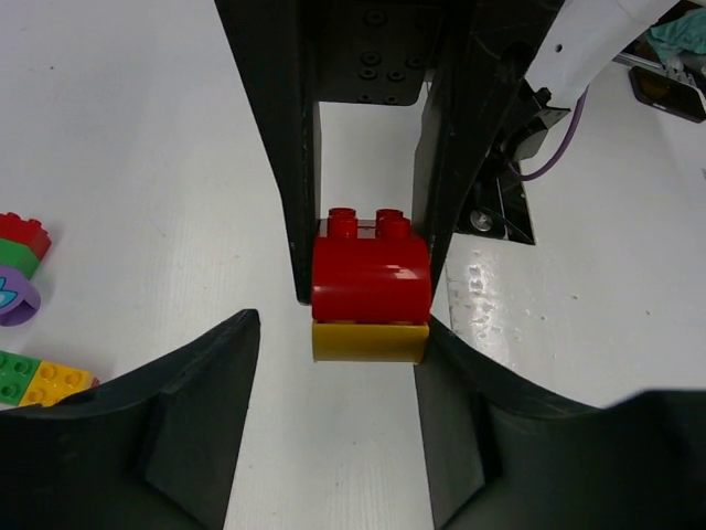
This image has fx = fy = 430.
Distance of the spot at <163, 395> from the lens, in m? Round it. 0.08 m.
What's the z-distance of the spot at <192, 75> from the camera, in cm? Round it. 47 cm.
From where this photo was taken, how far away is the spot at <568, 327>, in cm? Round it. 49 cm.
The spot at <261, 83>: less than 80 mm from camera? No.
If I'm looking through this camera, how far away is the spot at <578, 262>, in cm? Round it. 54 cm.
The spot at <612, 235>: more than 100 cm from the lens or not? No.
